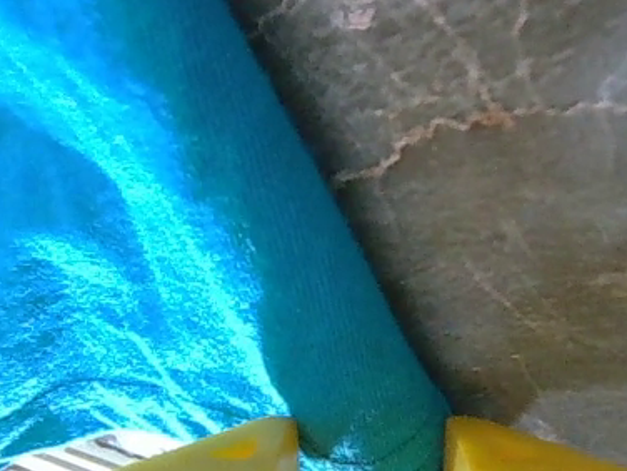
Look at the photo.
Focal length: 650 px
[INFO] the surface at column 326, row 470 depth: 4 inches
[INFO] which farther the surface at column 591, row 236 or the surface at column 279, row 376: The surface at column 279, row 376
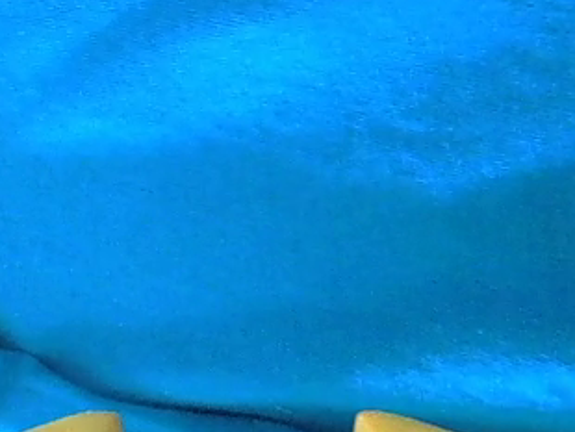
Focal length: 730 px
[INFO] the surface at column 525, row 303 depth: 4 inches
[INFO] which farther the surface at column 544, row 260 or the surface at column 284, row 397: The surface at column 284, row 397
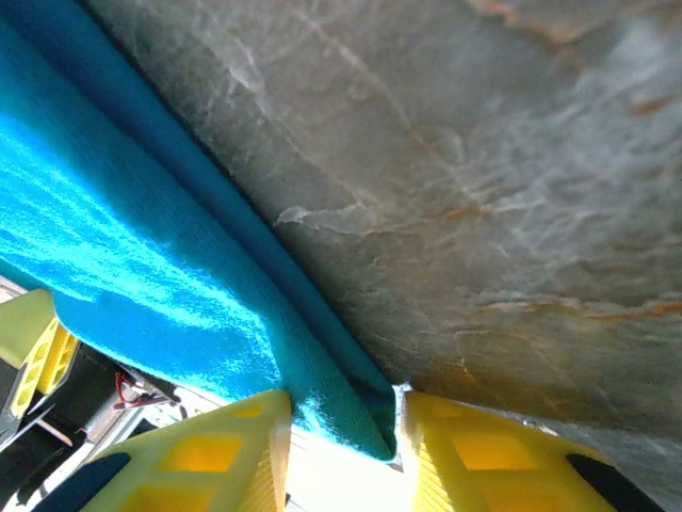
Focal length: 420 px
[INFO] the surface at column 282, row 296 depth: 3 inches
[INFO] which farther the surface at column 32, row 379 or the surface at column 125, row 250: The surface at column 32, row 379
